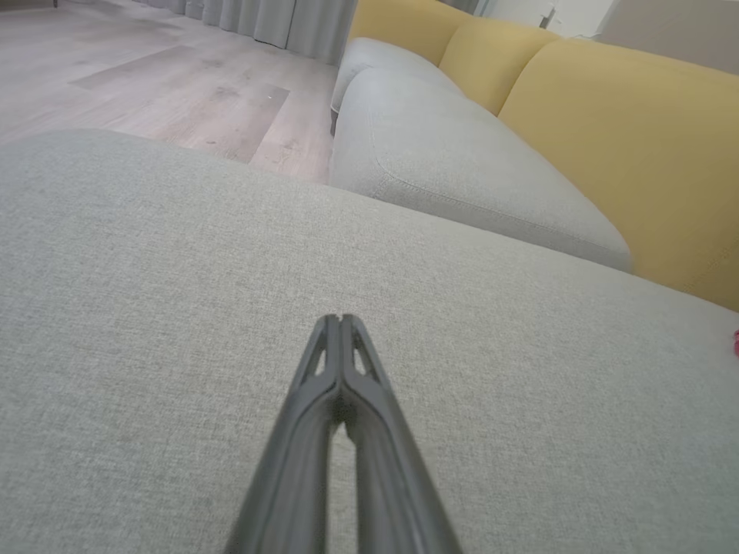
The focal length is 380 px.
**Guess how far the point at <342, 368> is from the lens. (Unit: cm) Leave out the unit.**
8.2

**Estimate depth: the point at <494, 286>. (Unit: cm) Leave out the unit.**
33.3

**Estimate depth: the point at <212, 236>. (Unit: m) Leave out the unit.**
0.263

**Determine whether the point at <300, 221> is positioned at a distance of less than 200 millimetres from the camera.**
No.

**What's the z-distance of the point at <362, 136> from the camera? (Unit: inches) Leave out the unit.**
31.6

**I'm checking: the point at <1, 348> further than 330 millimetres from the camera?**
No.

